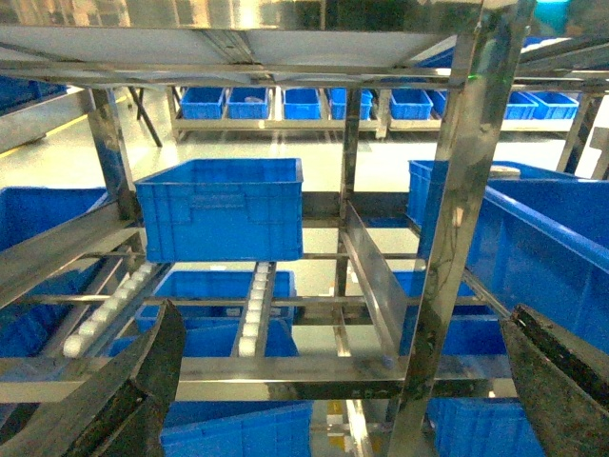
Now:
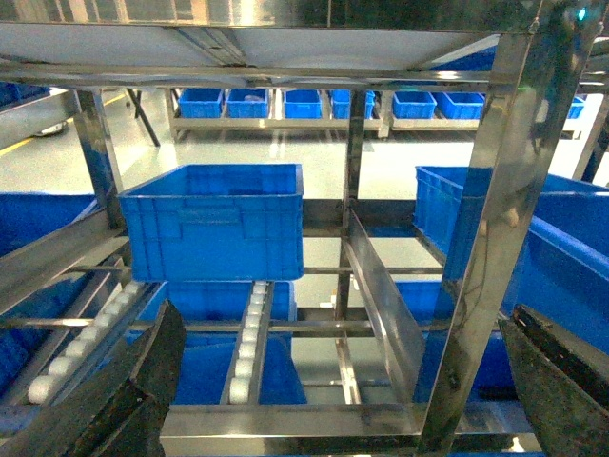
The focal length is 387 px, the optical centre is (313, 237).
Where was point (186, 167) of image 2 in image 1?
[192, 161]
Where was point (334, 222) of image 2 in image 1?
[332, 213]
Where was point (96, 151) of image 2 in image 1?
[109, 148]
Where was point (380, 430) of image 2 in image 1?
[369, 377]
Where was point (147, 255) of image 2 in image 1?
[160, 237]
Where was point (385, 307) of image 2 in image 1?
[378, 285]
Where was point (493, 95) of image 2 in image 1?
[453, 83]
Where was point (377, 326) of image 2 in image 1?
[370, 301]
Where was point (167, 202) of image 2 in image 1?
[179, 188]
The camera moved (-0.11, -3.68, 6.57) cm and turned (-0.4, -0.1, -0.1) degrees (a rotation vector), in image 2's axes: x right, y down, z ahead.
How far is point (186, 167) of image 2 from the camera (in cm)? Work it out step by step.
Match in image 1: (192, 161)
Lens distortion: small
With the camera's turn undone = (192, 161) rotated by (0.4, 0.1, 0.1) degrees = (193, 158)
Shift in y = 158 - 167 = -9 px, too small to triangulate
Depth: about 102.9 cm
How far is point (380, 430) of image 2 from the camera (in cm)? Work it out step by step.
Match in image 1: (369, 377)
Lens distortion: small
With the camera's turn undone = (369, 377) rotated by (0.4, 0.1, 0.1) degrees = (369, 374)
Shift in y = 374 - 430 = -56 px
Pixels from centre = 374 - 237 = 137 px
Depth = (focal length * move down - pixels from centre * move ahead) / shift = (387 * (-3.68) - 137 * 6.57) / (-56) = (-1424.16 - 900.09) / (-56) = -2324.25 / (-56) = 41.5 cm
